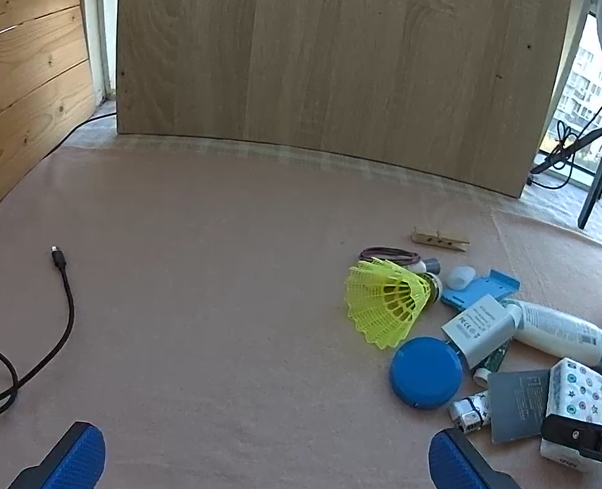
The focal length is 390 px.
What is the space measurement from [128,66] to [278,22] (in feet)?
0.632

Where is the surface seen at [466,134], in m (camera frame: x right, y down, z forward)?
(0.209, -0.146, 0.459)

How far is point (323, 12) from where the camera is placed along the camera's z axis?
39.7cm

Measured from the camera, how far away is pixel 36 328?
23.8cm

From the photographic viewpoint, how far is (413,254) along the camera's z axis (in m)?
0.336

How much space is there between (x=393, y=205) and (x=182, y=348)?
26.7cm

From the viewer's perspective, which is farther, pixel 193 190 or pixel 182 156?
pixel 182 156

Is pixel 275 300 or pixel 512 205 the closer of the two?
pixel 275 300

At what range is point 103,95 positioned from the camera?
0.540 meters

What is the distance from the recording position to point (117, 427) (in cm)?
19.7

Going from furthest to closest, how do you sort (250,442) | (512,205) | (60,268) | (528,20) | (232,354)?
(512,205) → (528,20) → (60,268) → (232,354) → (250,442)

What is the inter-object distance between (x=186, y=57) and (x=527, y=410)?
495 millimetres

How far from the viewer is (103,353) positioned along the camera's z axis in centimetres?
23.4

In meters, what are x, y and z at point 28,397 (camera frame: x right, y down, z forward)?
(-0.178, 0.094, 0.197)

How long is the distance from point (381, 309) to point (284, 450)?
126mm

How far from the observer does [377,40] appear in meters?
0.411

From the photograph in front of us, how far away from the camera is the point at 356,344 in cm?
27.1
